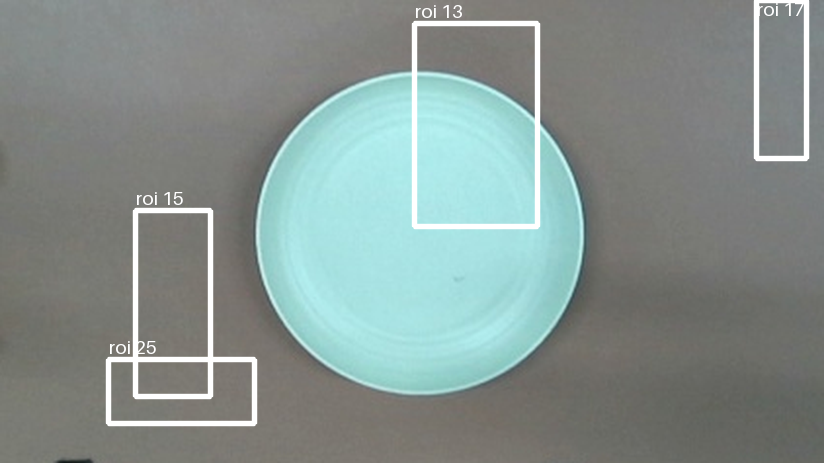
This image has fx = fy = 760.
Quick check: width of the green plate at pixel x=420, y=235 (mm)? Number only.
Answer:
229
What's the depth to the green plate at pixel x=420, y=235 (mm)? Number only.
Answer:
547
